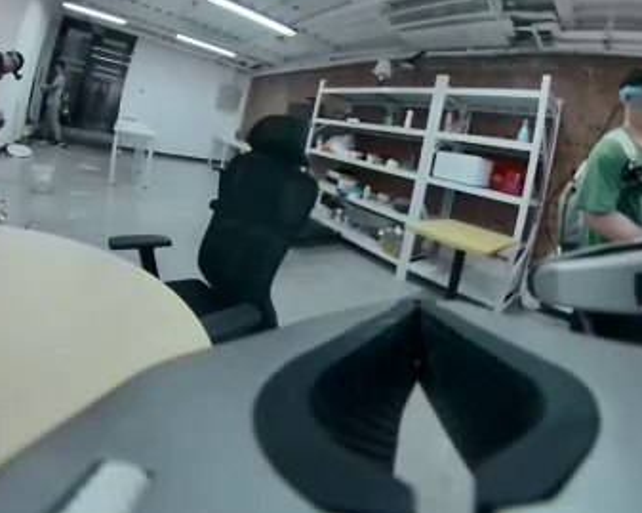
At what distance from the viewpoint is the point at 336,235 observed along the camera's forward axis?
3511 millimetres

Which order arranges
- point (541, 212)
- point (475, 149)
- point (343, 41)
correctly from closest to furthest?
point (541, 212)
point (475, 149)
point (343, 41)

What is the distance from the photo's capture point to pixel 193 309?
42.88 inches

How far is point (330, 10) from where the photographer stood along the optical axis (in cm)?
268.8

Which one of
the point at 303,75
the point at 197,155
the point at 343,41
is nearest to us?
the point at 343,41

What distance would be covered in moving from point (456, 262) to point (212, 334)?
1542mm

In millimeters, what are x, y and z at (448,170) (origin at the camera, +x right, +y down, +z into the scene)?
(1041, -677, 2139)

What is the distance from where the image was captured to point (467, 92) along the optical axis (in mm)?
1851

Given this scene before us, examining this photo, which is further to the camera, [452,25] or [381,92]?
[381,92]

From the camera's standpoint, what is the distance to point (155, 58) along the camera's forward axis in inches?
178.49

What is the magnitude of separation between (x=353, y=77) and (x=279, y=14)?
4.711ft

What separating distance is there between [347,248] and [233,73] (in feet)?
14.841

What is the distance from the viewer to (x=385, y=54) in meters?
3.133

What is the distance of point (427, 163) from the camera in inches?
88.10

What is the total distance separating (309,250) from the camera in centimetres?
300.2

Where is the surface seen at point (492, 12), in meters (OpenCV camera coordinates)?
(1.293, -1.897, 1.441)

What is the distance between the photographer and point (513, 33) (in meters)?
1.573

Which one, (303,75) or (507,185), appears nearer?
(507,185)

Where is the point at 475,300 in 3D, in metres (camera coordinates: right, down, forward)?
(1.229, 0.424, 2.219)

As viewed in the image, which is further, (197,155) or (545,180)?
(197,155)

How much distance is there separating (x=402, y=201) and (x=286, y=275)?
1278 mm

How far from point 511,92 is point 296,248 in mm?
2420

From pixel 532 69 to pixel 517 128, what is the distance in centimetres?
61.8
